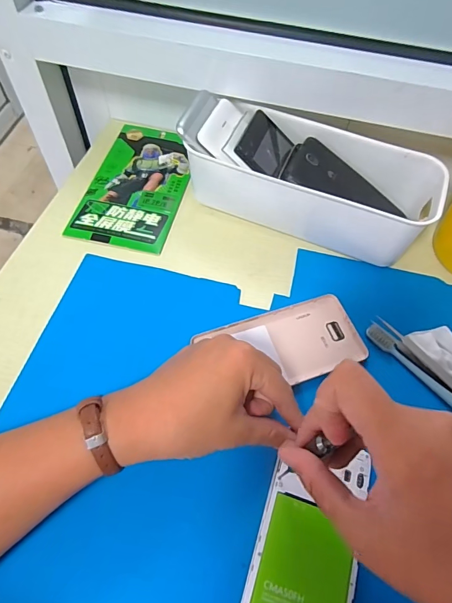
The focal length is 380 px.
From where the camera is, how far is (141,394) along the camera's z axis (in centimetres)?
25.3

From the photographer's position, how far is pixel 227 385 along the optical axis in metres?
0.249

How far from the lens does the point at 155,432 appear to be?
232 mm

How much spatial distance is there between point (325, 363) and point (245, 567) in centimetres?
16.8

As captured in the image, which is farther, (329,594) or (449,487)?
(329,594)

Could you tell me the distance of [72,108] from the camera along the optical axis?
0.507m

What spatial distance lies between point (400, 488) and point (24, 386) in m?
0.292

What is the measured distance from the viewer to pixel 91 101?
1.652 feet

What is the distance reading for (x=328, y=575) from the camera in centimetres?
25.7

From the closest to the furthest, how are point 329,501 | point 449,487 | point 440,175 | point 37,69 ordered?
point 449,487 < point 329,501 < point 440,175 < point 37,69

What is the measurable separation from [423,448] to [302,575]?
153mm

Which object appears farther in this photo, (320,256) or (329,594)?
(320,256)

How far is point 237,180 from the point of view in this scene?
0.395 meters

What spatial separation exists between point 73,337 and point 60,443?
13.6 centimetres

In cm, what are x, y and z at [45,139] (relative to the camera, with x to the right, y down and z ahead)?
(-24.0, -21.6, 51.0)

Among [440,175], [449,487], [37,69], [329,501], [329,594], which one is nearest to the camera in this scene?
[449,487]

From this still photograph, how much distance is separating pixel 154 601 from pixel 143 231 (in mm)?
318

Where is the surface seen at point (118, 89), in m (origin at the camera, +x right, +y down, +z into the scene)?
(-0.133, -0.263, 0.475)

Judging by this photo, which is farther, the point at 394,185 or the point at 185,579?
the point at 394,185

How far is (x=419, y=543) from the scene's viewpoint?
17.1cm

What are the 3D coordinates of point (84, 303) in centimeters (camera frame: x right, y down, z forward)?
(-13.5, 0.2, 36.5)

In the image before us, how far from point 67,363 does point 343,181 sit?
12.58 inches

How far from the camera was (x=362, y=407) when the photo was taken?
0.177m
